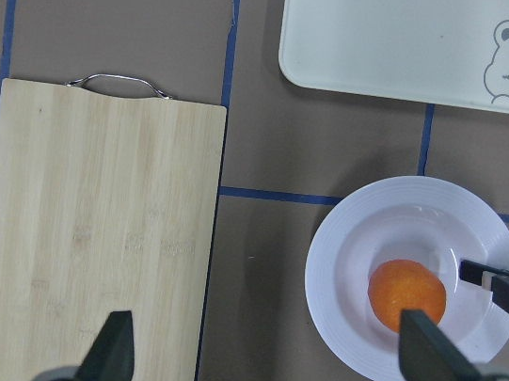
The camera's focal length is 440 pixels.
fingertip advance needed to reach the orange located at [402, 285] (cm)	28
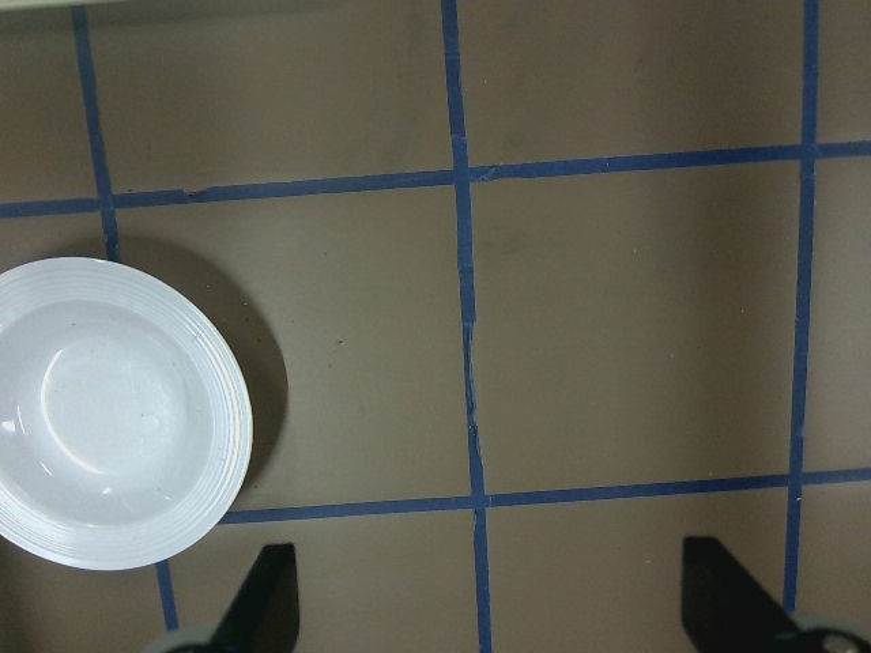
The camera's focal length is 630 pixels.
fingertip advance needed to reach the white round plate located at [125, 408] (cm)	29
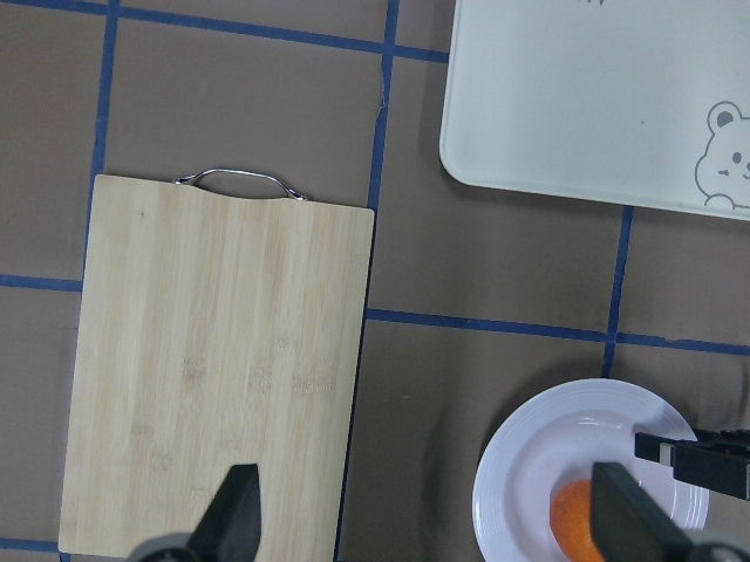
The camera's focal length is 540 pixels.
fingertip advance needed to reach the orange located at [571, 502] (cm)	30
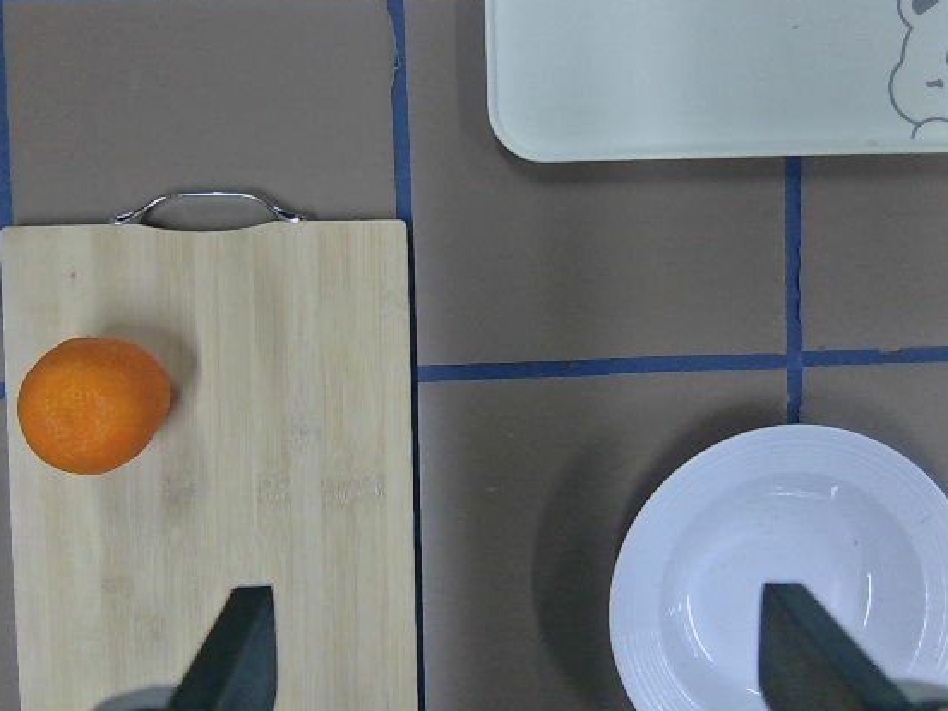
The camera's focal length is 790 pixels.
fingertip advance needed to reach the orange located at [95, 394] (cm)	25
